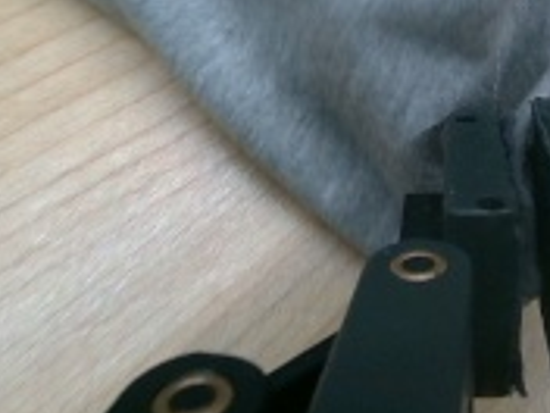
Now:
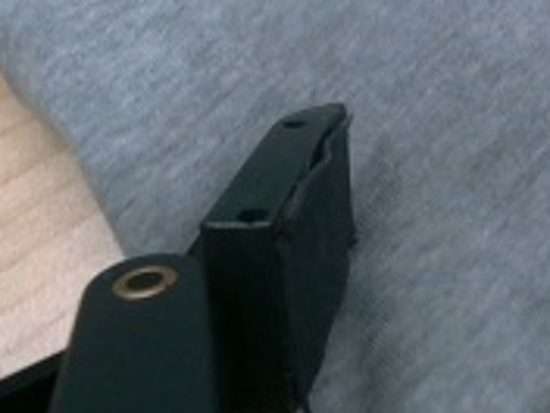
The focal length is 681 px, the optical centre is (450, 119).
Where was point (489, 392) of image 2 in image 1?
hidden
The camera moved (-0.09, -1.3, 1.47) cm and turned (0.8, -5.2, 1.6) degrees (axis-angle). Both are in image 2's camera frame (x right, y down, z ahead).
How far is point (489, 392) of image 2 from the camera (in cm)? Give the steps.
Match in image 1: hidden, so can't triangulate
Depth ≈ 8.4 cm
